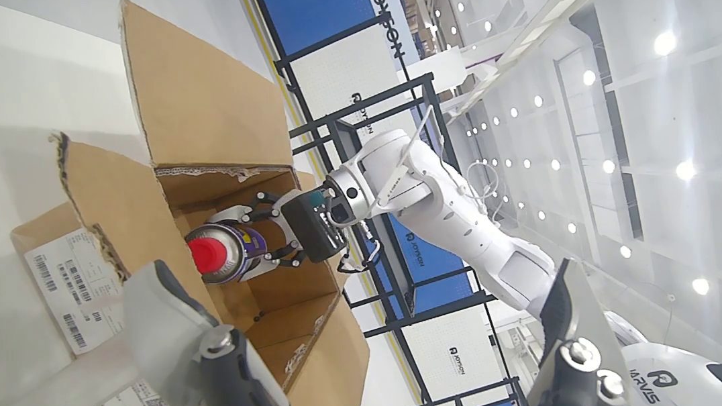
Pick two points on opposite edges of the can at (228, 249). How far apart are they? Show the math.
True span ≈ 6.1 cm
Edge pixels: (217, 222), (240, 277)
Apparent span = √((240 - 217)² + (277 - 222)²) = 60 px
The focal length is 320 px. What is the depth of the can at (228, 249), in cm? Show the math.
Depth = focal length · true span / apparent span = 320 · 6.1 / 60 = 32.5 cm
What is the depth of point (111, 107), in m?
0.39
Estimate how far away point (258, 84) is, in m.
0.41
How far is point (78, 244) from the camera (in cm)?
24.4
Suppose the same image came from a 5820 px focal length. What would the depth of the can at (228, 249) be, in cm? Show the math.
Depth = focal length · true span / apparent span = 5820 · 6.1 / 60 = 591.7 cm
